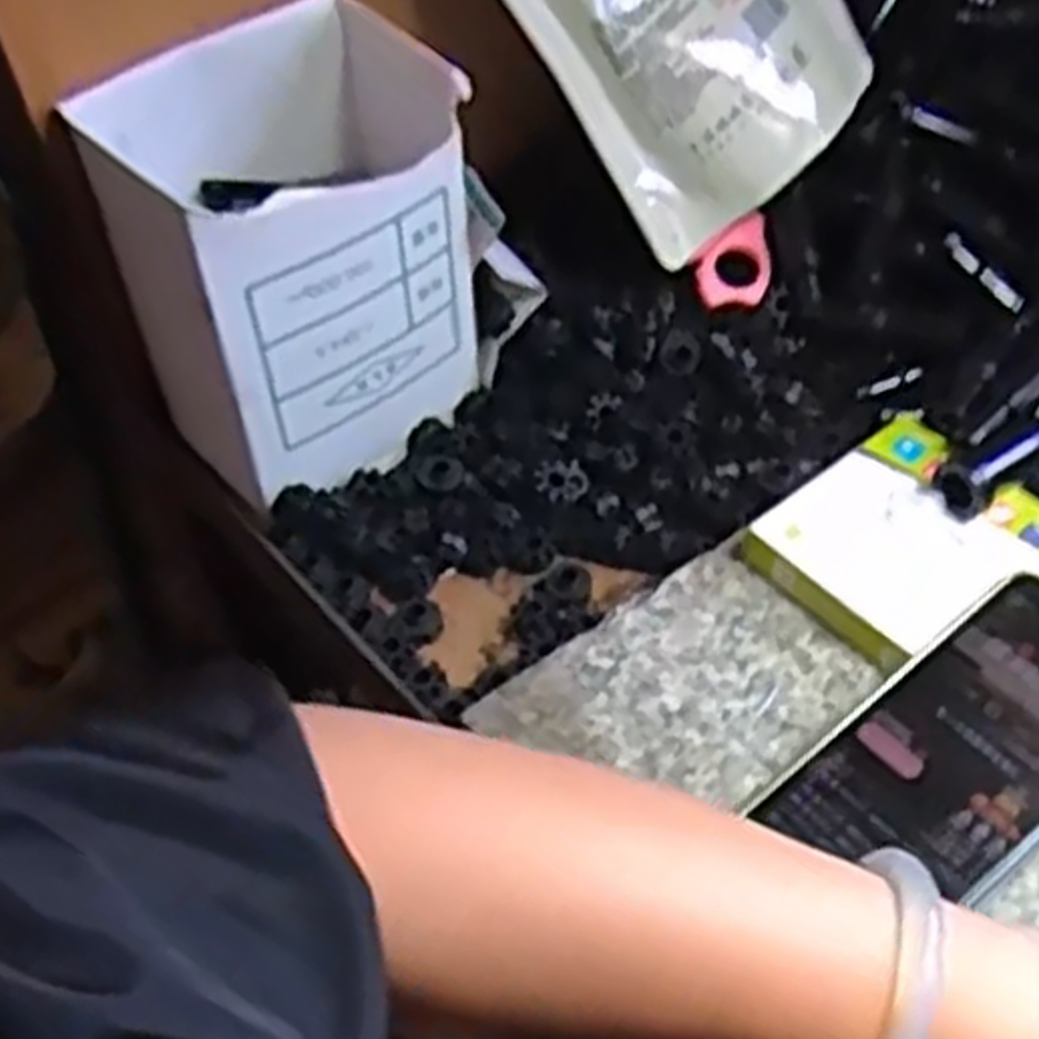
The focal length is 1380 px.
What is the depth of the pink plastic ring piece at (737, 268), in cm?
61.1
